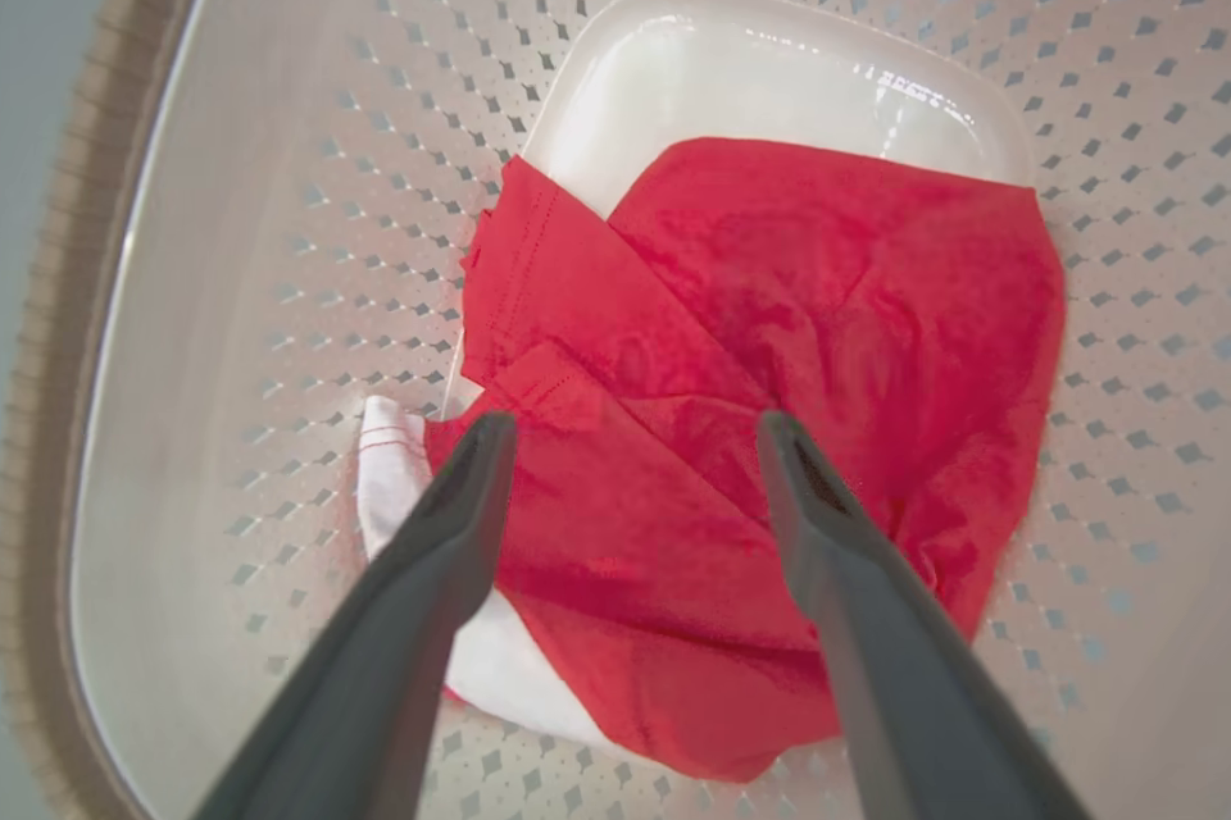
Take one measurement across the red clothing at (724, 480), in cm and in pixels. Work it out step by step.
Real size ≈ 20.0 cm
Edge pixels: (668, 764), (791, 147)
Size in the image = sqrt((791 - 668)^2 + (764 - 147)^2) = 629 px
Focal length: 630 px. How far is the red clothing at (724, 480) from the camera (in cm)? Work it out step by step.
Depth = focal length * real size / size in the image = 630 * 20.0 / 629 = 20.0 cm
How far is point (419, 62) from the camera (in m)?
0.183
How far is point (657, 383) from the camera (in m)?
0.207
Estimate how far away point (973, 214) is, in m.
0.194
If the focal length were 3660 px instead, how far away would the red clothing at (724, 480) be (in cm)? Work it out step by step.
Depth = focal length * real size / size in the image = 3660 * 20.0 / 629 = 116.4 cm
